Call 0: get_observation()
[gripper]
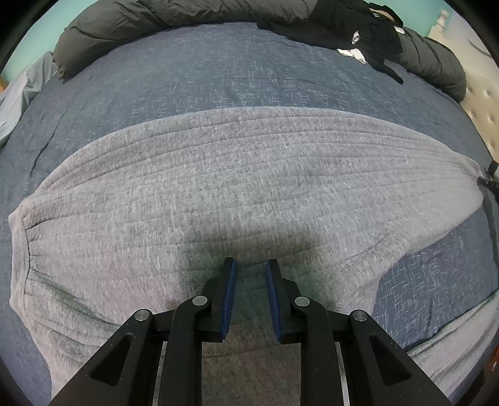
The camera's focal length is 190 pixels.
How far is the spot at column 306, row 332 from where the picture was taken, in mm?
Approx. 60 mm

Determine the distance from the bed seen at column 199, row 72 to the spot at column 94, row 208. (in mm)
Approx. 234 mm

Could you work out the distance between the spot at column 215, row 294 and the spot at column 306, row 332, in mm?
Approx. 46 mm

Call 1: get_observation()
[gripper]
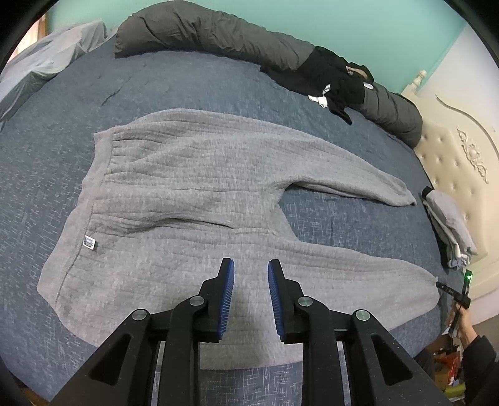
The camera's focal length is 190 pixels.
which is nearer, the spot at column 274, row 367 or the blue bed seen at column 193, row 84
The spot at column 274, row 367

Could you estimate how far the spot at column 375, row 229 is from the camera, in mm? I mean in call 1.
Approx. 410 mm

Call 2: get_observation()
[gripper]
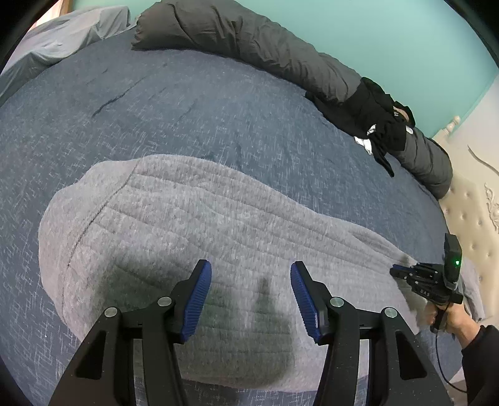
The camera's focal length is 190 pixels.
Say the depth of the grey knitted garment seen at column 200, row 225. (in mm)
Approx. 156 mm

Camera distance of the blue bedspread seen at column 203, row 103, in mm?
Approx. 315 mm

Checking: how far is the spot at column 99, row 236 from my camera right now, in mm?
Approx. 110 mm

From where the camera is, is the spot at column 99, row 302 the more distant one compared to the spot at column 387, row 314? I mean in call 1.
No

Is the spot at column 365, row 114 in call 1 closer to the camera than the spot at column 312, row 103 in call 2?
No

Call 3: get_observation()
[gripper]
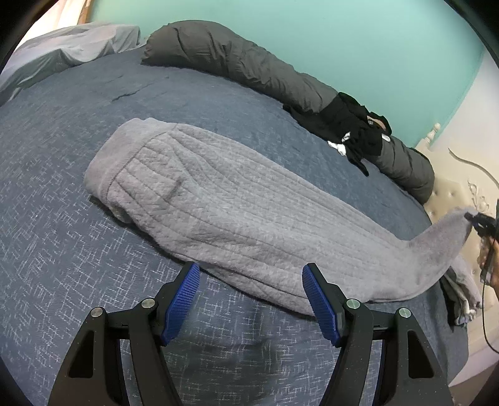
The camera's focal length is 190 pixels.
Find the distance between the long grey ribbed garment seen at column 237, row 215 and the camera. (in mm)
Approx. 207 mm

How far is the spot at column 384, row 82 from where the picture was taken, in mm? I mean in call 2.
Approx. 681 mm

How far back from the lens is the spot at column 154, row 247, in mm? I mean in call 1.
Approx. 224 mm

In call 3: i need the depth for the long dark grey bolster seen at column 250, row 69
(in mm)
Approx. 603 mm

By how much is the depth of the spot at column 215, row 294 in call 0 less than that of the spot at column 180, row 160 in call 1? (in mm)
191 mm

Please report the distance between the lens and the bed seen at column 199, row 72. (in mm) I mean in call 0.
Approx. 224 mm

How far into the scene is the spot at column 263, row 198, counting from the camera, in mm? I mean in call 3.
Approx. 253 mm

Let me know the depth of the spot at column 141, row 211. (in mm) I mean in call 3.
Approx. 148 mm

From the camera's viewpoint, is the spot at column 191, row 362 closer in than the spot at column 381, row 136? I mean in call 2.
Yes

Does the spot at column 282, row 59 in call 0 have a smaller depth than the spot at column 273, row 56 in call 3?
Yes

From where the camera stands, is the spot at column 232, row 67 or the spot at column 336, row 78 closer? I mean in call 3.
The spot at column 232, row 67

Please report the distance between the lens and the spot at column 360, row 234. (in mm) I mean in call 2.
Approx. 268 mm

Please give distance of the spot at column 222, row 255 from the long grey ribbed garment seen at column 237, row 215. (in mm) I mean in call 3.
Approx. 49 mm

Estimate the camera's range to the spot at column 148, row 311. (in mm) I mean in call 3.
Approx. 64 mm

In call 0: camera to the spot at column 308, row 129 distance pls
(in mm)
Approx. 174 mm

